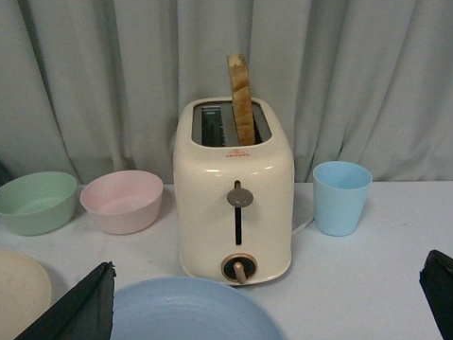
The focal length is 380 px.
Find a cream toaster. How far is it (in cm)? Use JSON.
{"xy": [234, 188], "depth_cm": 35.5}
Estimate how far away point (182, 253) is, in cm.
43.6
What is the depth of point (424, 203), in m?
0.583
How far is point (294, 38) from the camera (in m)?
0.472
